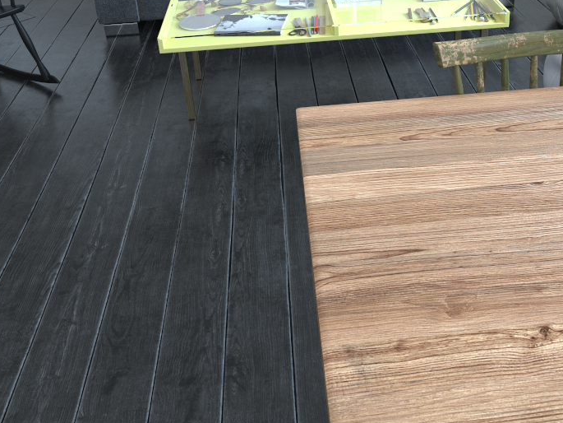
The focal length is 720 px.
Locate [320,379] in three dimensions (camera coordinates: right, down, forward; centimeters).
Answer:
(10, 41, 183)

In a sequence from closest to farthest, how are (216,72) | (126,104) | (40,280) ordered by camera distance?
(40,280) → (126,104) → (216,72)

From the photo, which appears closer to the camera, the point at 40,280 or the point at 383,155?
the point at 383,155

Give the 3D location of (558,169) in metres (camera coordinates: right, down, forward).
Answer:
(0.47, -0.07, 1.20)

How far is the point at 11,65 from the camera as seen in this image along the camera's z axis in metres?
3.77

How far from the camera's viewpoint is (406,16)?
11446 millimetres

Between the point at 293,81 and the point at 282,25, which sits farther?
the point at 282,25

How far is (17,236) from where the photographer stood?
2.46m

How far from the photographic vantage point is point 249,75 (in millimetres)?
3434

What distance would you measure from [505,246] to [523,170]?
219 mm

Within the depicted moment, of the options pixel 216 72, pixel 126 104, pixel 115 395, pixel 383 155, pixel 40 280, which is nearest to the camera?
pixel 383 155

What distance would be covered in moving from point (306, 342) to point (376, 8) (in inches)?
413

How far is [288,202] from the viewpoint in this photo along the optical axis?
2492 mm

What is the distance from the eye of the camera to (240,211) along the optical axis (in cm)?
247

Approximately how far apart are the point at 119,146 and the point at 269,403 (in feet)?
4.88

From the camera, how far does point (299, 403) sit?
1.78m

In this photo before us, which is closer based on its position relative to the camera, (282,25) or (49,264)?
(49,264)

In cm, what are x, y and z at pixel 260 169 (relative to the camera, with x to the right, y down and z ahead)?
(-8, -15, 269)

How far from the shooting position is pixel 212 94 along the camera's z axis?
3.28m

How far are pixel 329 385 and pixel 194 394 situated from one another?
1030 millimetres

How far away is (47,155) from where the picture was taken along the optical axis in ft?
9.57

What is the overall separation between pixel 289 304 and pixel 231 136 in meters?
1.03

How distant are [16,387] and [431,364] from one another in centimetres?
135
